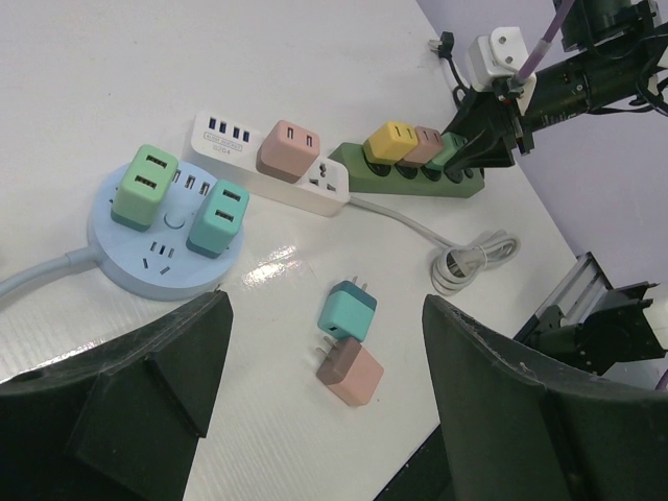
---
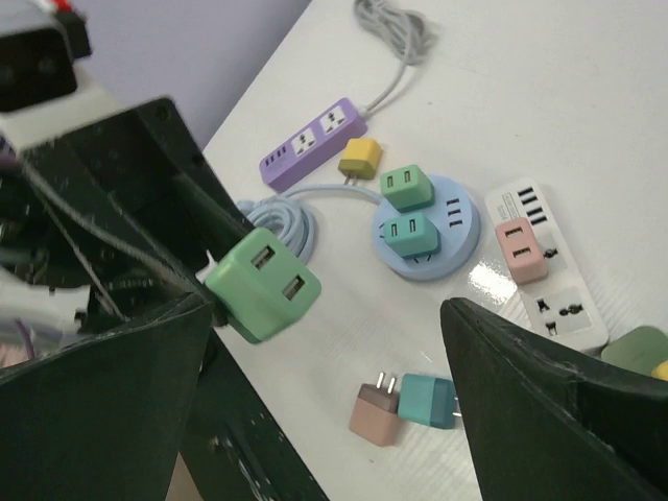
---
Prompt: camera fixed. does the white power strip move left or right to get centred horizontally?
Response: Left.

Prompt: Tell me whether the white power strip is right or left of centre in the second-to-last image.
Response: Left.

